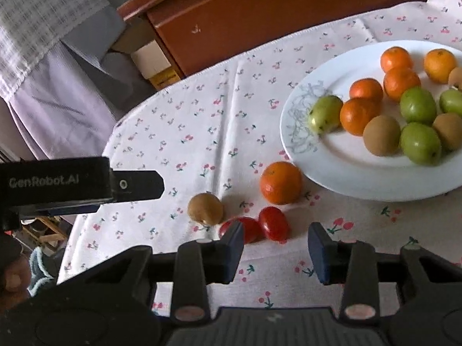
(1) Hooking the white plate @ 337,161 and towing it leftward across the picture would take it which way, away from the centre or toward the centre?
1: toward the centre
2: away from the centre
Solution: 1
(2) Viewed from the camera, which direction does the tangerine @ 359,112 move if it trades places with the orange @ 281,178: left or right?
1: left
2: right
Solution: 1
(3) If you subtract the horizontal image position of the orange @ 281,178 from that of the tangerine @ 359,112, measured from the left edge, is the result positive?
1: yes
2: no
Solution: 1
